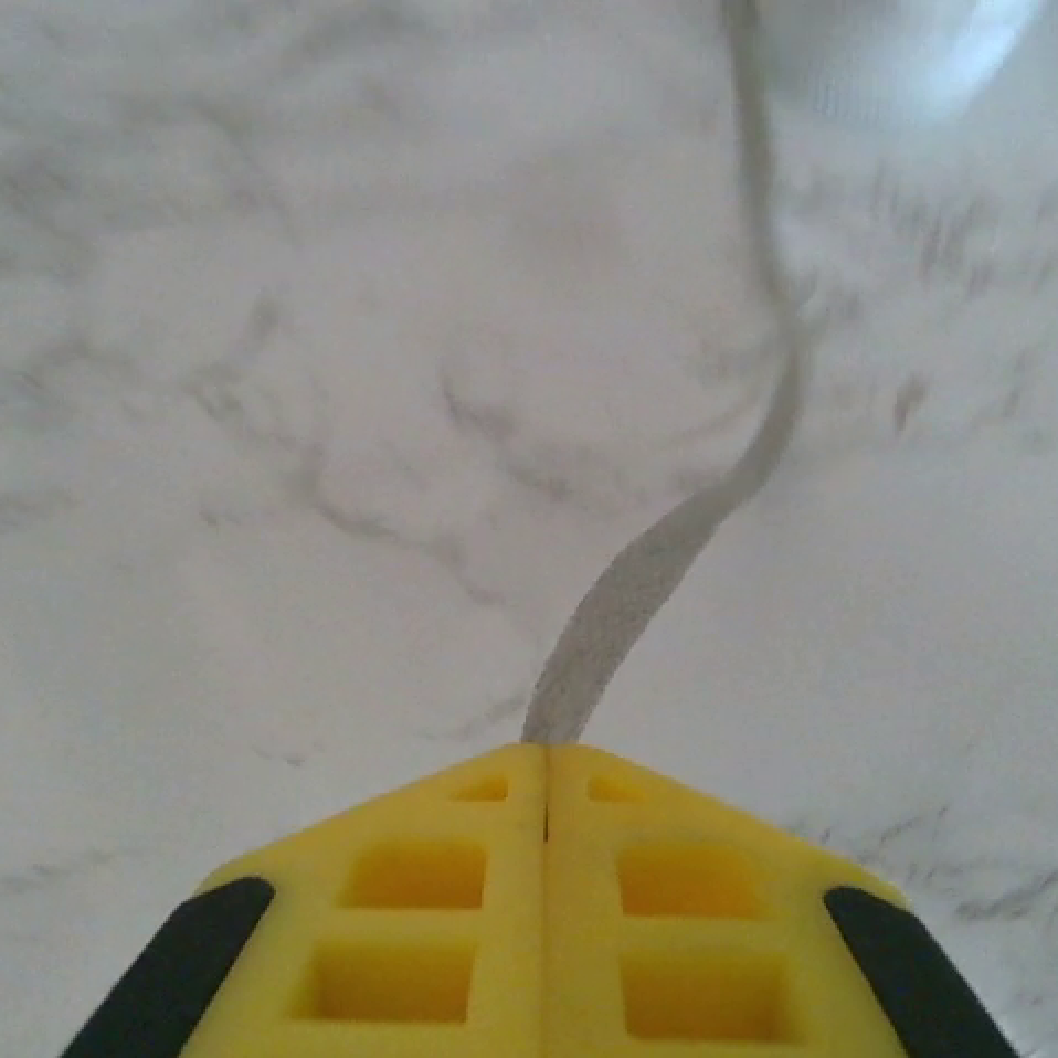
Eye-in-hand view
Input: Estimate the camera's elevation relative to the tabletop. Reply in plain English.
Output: The lens's height over the tabletop is 0.175 m.
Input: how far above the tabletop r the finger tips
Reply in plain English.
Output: The fingertips are 0.077 m off the tabletop.
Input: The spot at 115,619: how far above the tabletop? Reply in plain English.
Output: Relative to the tabletop, the height of the spot at 115,619 is 0.000 m.
